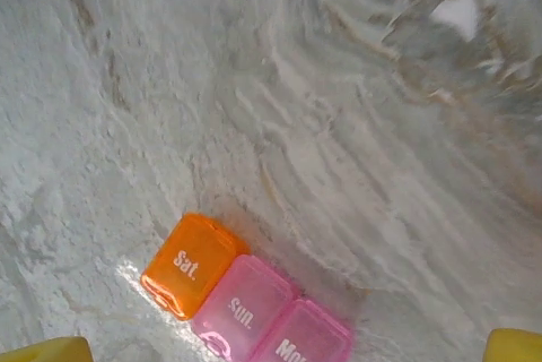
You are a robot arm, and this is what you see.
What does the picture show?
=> It shows part of an orange and pink weekly pill organizer on a marbled grey surface, with yellow gripper tips at the bottom corners.
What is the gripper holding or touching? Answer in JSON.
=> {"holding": null, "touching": null}
Find: distance between gripper tips and the containers seen at 242,310. Reply in plain English.
=> The gap from the gripper tips to the containers seen at 242,310 is around 8.5cm.
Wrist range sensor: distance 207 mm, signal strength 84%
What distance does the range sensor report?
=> 207 mm
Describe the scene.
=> Three pill organizer compartments sit in a diagonal row on a grey, marble-patterned surface. One is orange and labeled "Sat.", and the two pink ones are labeled "Sun." and, partly cut off, "Mon". Yellow gripper tips show at the bottom corners.
